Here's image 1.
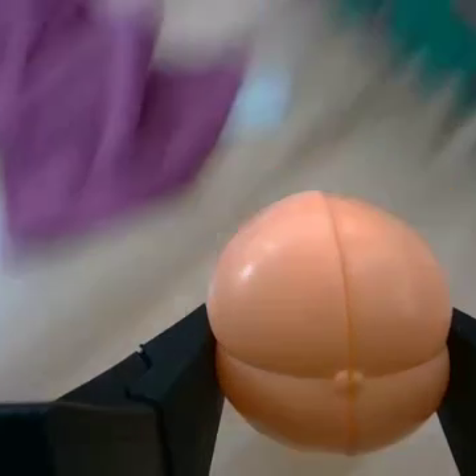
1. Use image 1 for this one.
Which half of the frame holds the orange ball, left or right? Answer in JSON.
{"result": "right"}
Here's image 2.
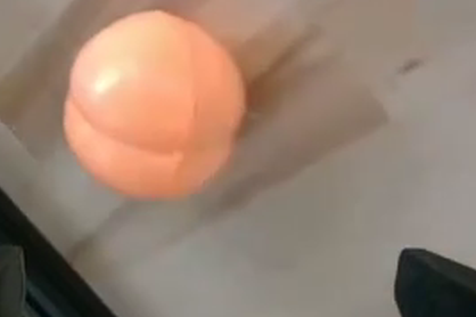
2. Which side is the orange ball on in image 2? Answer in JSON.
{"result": "left"}
